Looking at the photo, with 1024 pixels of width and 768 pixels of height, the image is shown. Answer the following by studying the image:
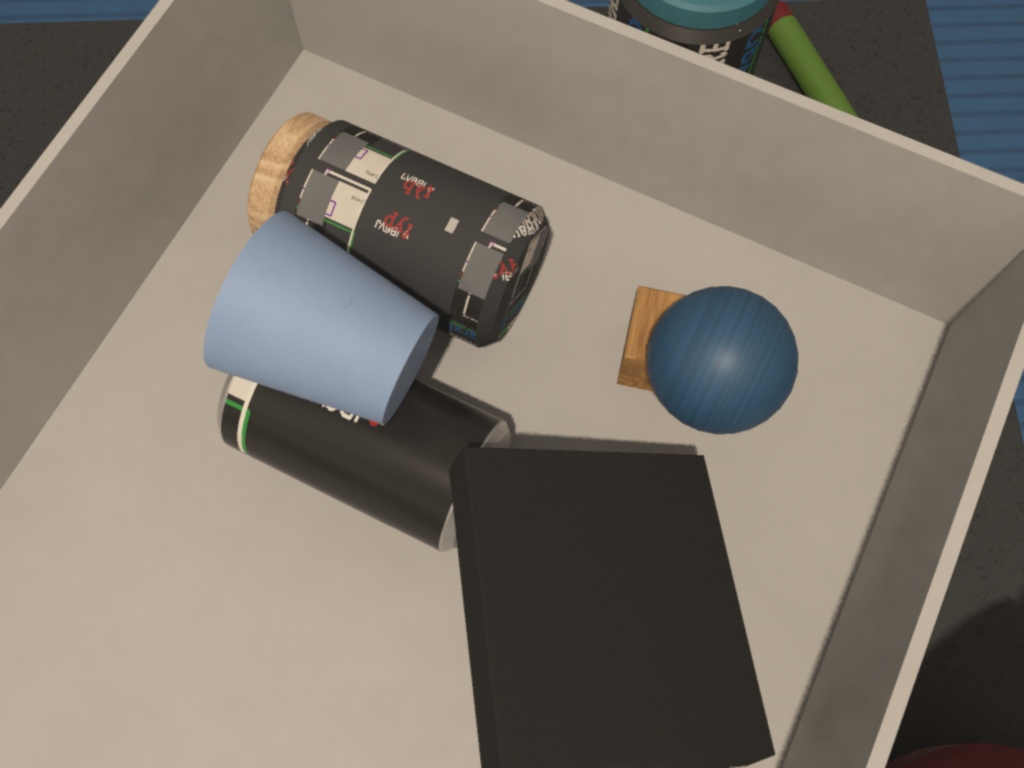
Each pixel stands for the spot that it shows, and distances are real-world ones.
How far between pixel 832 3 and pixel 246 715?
1.670 ft

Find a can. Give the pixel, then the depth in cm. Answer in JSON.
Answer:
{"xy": [365, 451], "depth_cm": 45.3}

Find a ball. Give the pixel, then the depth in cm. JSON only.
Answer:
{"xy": [722, 360], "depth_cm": 42.9}

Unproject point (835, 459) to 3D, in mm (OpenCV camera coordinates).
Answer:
(160, 37, 518)

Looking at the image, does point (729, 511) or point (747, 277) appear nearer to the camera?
point (729, 511)

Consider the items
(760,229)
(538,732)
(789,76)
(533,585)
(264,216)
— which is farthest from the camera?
(789,76)

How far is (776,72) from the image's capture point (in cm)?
60.3

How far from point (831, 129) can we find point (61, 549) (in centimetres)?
40.5

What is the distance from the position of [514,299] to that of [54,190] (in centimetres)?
21.2

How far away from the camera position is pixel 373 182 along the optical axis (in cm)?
48.6

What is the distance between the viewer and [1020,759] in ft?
1.442

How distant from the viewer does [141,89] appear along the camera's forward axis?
47.7 centimetres

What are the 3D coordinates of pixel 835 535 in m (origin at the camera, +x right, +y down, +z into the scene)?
(0.156, 0.073, 0.505)

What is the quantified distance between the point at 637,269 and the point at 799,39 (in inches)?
6.62

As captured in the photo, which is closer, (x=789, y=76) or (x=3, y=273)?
(x=3, y=273)

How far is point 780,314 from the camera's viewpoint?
0.447m

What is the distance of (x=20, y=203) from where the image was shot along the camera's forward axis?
43.4 centimetres

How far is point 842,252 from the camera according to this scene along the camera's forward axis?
532 millimetres

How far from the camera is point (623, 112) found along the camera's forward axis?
514 mm
